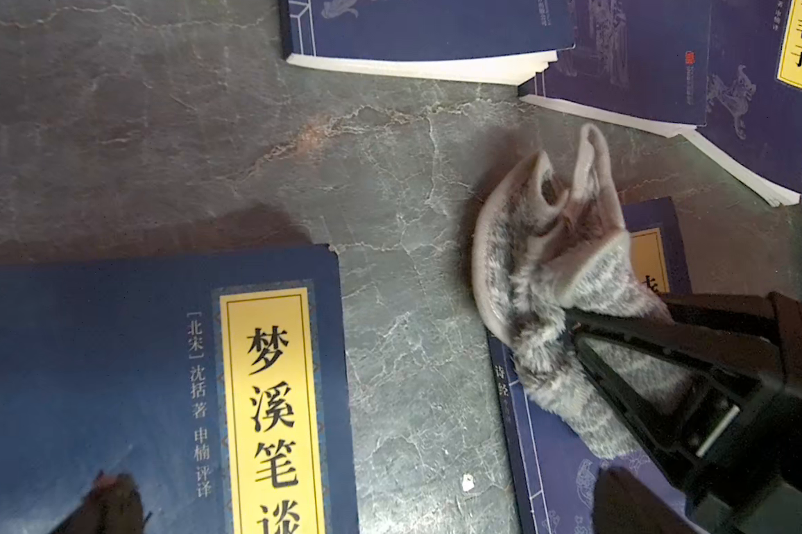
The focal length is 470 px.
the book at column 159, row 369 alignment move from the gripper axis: 0.069m left, 0.020m down
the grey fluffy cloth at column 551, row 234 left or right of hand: right
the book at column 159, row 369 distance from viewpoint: 0.154m
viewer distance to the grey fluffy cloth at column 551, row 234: 0.209m
